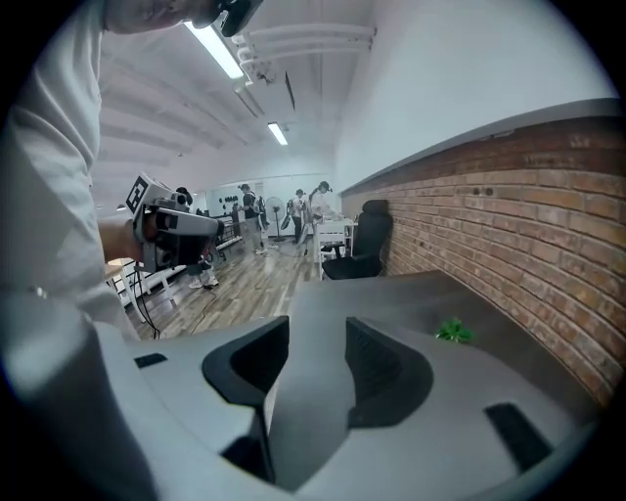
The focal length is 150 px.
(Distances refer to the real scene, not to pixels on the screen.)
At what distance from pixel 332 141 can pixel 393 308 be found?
4.846m

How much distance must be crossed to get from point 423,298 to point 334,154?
4644 millimetres

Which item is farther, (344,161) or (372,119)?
(344,161)

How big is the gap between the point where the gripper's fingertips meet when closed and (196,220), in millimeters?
193

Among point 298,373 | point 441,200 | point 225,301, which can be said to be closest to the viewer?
point 298,373

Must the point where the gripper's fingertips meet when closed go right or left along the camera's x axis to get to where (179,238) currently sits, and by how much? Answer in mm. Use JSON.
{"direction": "left", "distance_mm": 211}

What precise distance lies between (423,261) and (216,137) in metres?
5.896

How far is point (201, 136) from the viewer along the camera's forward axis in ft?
10.419

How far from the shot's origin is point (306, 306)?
53.7 centimetres

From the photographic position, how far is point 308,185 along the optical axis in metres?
4.343

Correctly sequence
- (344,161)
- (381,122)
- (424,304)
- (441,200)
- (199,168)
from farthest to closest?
(199,168) > (344,161) > (381,122) > (441,200) > (424,304)

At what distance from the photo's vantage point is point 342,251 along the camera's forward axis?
6.555ft

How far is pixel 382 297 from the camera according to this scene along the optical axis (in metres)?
0.552

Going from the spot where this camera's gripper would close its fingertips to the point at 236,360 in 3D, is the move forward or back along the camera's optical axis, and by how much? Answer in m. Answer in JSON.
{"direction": "back", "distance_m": 0.059}

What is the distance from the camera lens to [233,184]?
4290 millimetres

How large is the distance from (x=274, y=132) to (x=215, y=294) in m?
3.585

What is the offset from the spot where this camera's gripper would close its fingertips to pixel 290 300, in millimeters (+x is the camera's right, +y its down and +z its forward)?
(-313, 637, 1653)

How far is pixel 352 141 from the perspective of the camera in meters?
2.035

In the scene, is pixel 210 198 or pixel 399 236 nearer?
pixel 399 236

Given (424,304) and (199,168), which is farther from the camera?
(199,168)

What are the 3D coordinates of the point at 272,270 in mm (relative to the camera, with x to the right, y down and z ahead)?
(-827, 462, 2661)

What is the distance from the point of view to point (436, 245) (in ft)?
2.495

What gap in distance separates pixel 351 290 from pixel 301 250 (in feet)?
10.550

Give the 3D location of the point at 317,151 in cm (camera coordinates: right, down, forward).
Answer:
(2.6, -288.9, 401.4)

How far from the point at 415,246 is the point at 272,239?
4.641 meters

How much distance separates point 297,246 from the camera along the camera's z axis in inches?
163.52

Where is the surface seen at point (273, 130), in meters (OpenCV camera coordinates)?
(-0.986, -2.639, 2.775)
